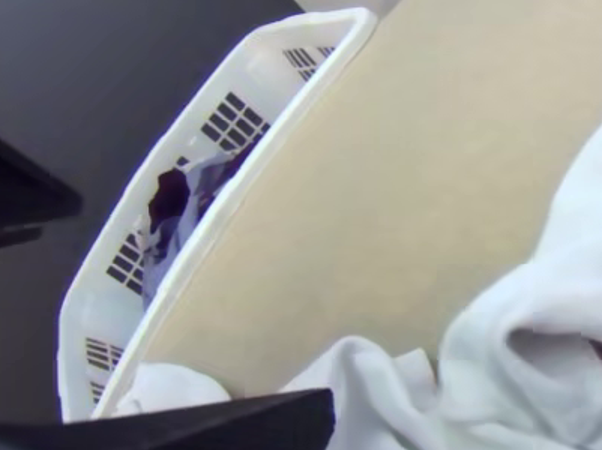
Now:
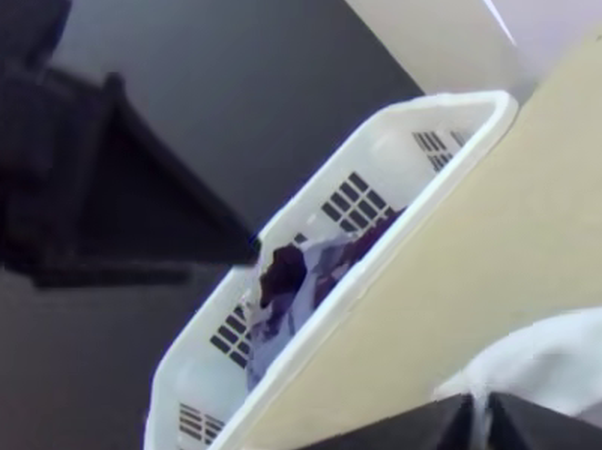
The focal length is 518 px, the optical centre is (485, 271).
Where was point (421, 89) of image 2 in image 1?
[298, 4]
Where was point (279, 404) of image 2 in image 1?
[170, 322]
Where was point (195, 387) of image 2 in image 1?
[98, 320]
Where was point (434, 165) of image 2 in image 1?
[303, 80]
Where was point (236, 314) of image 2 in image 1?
[129, 242]
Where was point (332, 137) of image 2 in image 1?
[212, 58]
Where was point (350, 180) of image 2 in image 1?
[227, 100]
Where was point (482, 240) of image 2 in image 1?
[338, 150]
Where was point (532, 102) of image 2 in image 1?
[390, 17]
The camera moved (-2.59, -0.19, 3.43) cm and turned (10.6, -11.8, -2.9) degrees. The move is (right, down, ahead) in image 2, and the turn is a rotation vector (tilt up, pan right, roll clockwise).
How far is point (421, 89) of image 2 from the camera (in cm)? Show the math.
Same point in image 1: (298, 4)
Lens distortion: too large to triangulate
Depth by eye ~ 136.2 cm
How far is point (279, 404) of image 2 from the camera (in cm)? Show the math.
Same point in image 1: (170, 322)
Lens distortion: too large to triangulate
Depth by eye ~ 38.3 cm
